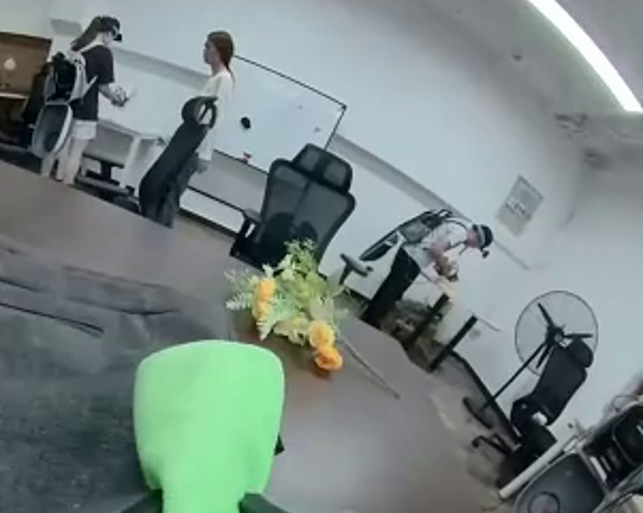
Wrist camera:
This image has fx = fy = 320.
**Question:** Estimate depth: the spot at pixel (406, 482). Use meters. Leave out the unit.
**Answer:** 0.35

**Question:** Distance from camera to the spot at pixel (432, 157) minus distance to the spot at pixel (265, 129): what is it? Use meters. Leave out the unit.
**Answer:** 0.46

**Question:** Estimate the camera's range to the spot at pixel (257, 343). Use meters. Leave out the unit.
**Answer:** 0.44

**Question:** Guess how far the spot at pixel (233, 225) is from the lens. Use meters. Leave out the unit.
**Answer:** 3.44

**Question:** Can you tell how far the spot at pixel (432, 381) is from the camera? Use meters. Leave out the unit.
**Answer:** 2.99

**Question:** Give me the direct distance from the spot at pixel (257, 343) to the spot at pixel (432, 157). Use meters. Leave out the unit.
**Answer:** 3.41

**Question:** Say how far the spot at pixel (406, 482) is from the spot at pixel (432, 381). Use meters. Leave out the unit.
**Answer:** 2.93

**Question:** Estimate how far from the lens the spot at pixel (447, 394) is. Use meters. Leave out the unit.
**Answer:** 2.92

